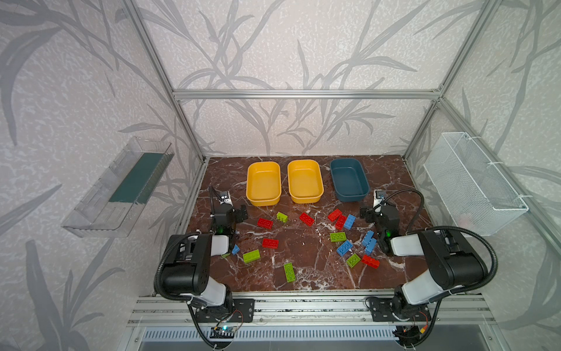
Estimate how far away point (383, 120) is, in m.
1.101
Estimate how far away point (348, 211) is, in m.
1.007
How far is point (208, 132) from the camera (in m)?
1.140
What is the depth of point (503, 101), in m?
0.701
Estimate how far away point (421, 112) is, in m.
1.055
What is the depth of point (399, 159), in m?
1.230
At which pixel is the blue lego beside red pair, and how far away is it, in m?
(351, 218), 0.964 m
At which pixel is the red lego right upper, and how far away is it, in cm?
(333, 216), 97.8 cm
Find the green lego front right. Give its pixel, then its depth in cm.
(354, 259), 85.1 cm
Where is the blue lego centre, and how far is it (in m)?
(344, 247), 0.883 m
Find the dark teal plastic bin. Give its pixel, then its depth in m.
(349, 180), 1.146 m
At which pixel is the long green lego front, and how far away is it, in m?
(289, 271), 0.818 m
